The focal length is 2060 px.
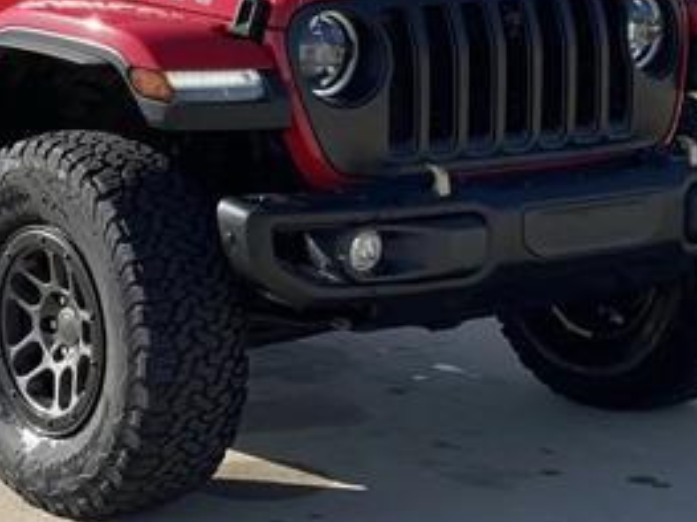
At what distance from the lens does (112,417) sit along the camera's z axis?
4.63 m

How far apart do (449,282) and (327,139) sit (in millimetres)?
414

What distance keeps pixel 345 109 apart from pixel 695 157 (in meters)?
0.97

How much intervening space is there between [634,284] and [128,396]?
1288 millimetres

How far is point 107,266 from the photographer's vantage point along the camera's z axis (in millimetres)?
4545

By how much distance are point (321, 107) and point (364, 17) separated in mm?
232

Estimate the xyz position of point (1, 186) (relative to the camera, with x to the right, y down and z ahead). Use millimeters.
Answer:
(-818, -173, 4812)

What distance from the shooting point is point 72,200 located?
4607 millimetres

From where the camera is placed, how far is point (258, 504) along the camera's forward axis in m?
5.08

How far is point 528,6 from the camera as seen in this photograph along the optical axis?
4.85m

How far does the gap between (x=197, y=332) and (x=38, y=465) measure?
61 centimetres

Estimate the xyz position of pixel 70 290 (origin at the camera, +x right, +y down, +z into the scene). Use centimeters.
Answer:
(-65, 7, 483)

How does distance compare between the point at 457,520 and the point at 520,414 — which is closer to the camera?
the point at 457,520

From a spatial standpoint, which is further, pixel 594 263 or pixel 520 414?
pixel 520 414

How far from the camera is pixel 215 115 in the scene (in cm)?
443

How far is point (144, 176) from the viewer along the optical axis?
461 centimetres

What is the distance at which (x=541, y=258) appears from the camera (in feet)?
15.5

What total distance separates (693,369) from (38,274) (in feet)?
6.07

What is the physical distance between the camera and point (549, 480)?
17.5 ft

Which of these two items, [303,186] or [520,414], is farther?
[520,414]

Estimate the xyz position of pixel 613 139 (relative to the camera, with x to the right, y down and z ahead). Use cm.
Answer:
(64, -30, 506)
